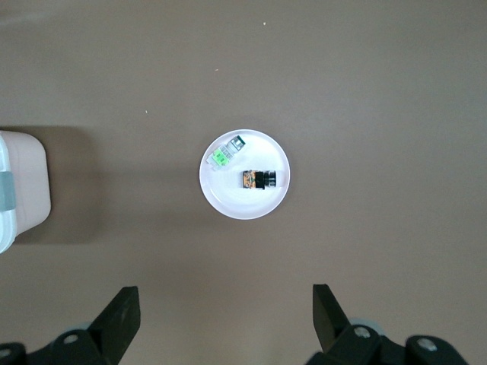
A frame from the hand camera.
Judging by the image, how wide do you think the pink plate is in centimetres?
18.6
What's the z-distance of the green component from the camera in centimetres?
58.5
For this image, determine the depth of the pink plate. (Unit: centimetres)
62.5
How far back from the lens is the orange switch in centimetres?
59.0
